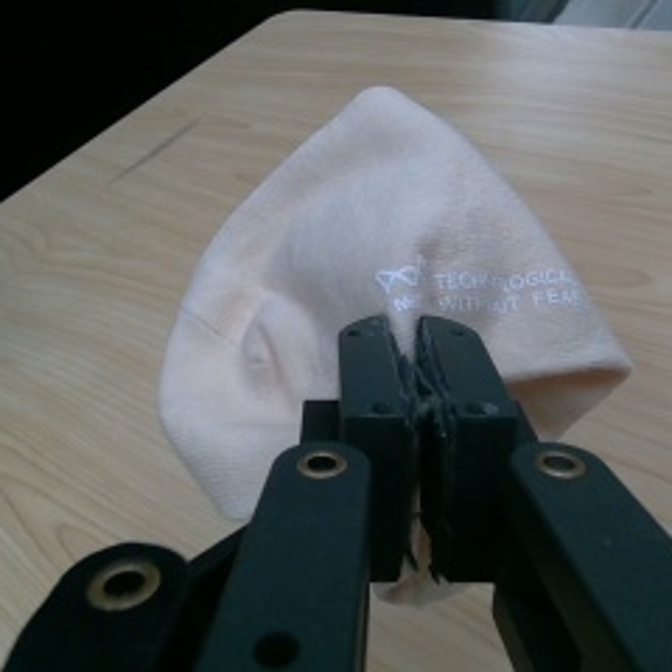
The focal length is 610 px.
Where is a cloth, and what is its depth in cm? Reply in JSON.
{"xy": [387, 228], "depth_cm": 13.7}
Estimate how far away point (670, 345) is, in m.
0.244
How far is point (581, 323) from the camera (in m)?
0.108
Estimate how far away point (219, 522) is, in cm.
23.1
